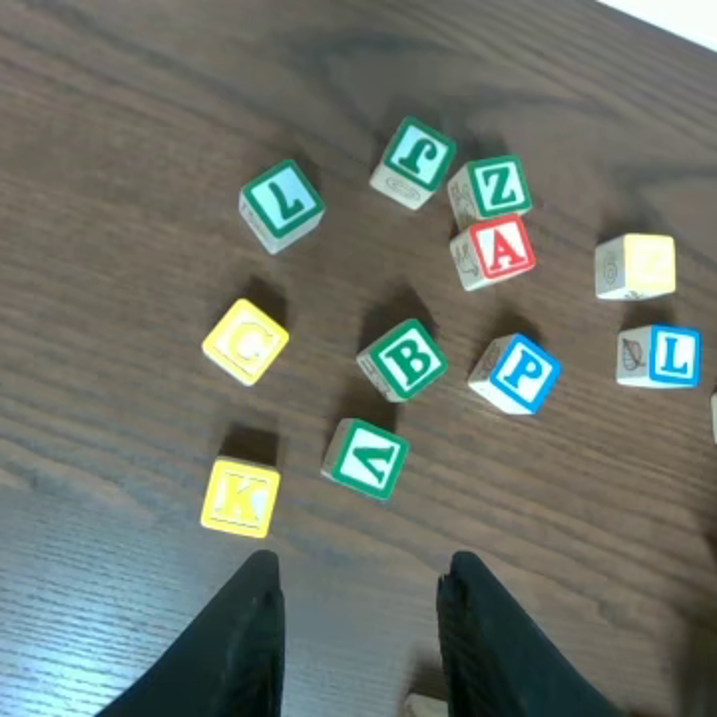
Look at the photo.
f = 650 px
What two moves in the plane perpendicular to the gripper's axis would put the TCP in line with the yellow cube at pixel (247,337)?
Left 2.0 inches; down 2.0 inches.
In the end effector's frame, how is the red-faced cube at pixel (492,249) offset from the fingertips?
Right 2.7 inches; down 0.9 inches; forward 9.7 inches.
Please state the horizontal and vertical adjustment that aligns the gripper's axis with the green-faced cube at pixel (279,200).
Left 1.5 inches; up 0.2 inches.
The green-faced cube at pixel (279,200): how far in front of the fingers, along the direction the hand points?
9.3 inches.
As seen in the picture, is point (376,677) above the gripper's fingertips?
No.
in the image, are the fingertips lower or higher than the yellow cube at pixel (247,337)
Lower.
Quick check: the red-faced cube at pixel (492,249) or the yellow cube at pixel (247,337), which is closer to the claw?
The yellow cube.
